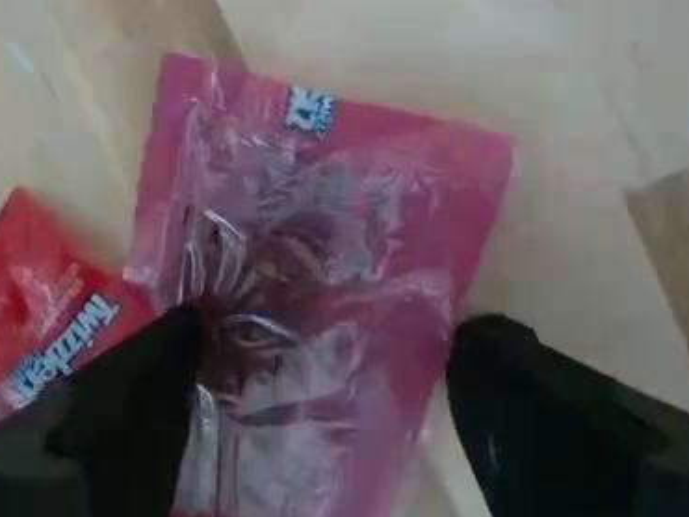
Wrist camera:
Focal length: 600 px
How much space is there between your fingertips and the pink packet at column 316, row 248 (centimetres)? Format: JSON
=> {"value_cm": 2.2}
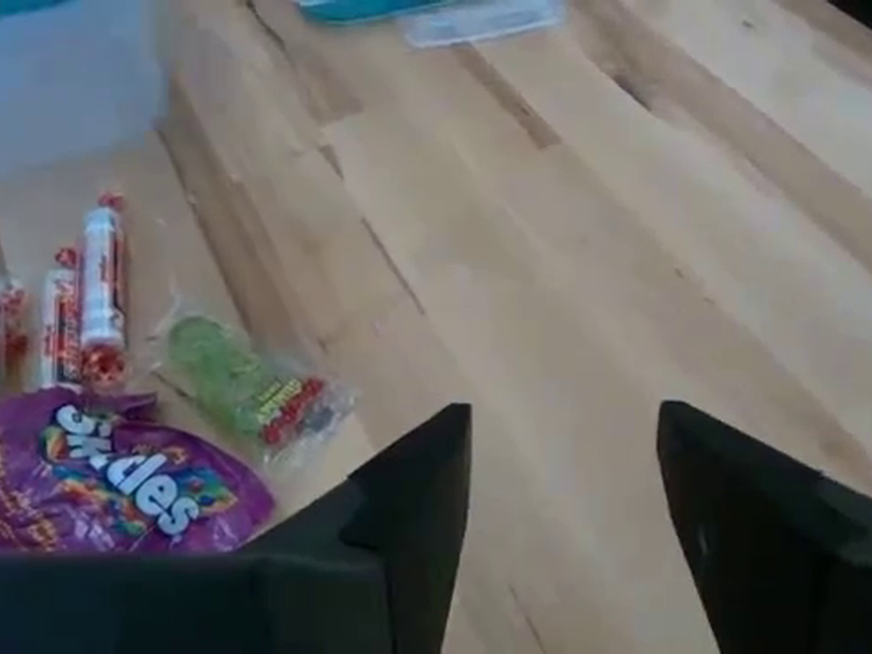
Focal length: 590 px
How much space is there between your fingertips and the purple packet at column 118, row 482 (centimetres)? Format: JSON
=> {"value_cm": 13.8}
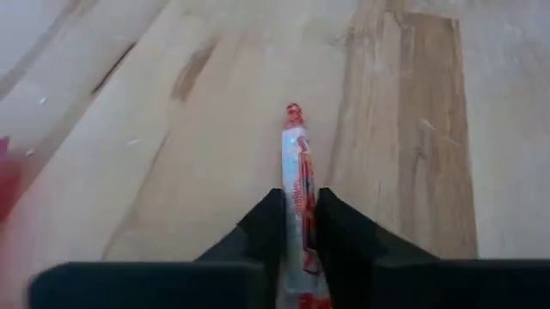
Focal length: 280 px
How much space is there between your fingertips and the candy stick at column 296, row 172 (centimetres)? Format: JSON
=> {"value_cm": 1.9}
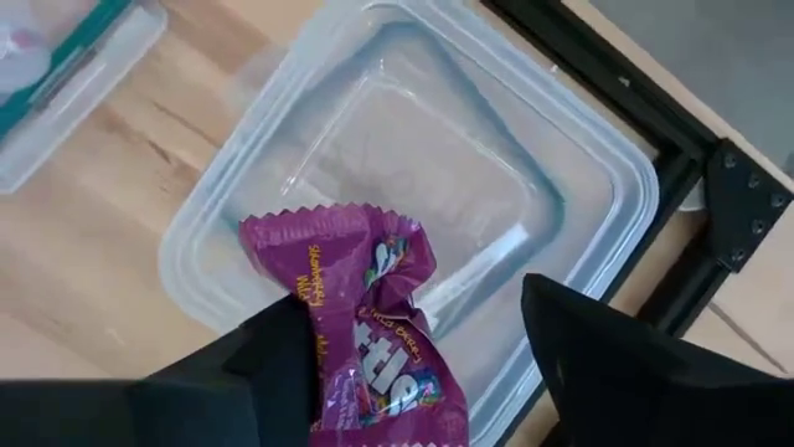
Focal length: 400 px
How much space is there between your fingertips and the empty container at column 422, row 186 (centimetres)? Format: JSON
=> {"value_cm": 13.5}
